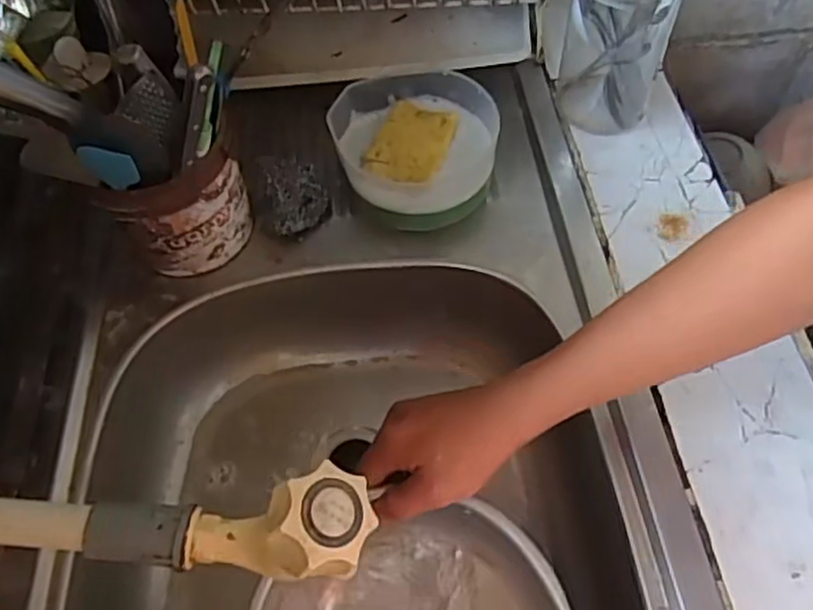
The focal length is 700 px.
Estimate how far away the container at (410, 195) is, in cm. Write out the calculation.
Edge pixels: (326, 125), (500, 125)
Actual span ≈ 16.0 cm
Span in the image = 500 − 326 = 174 px
Distance = focal length × actual span ÷ span in the image = 700 × 16.0 ÷ 174 = 64.4 cm
